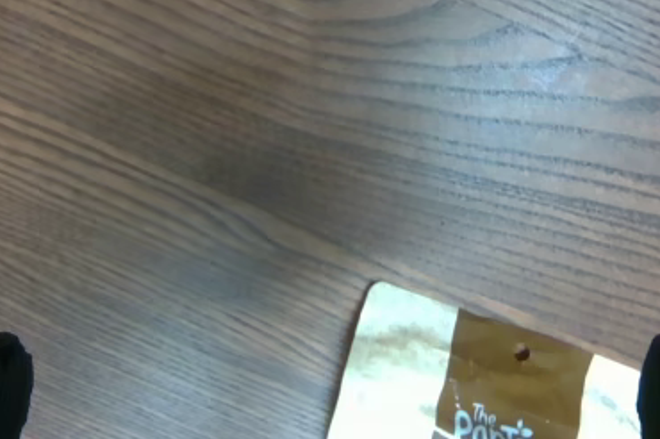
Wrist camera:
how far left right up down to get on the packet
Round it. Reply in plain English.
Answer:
Slide 0.07m right and 0.16m down.
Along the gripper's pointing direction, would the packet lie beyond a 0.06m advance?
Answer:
yes
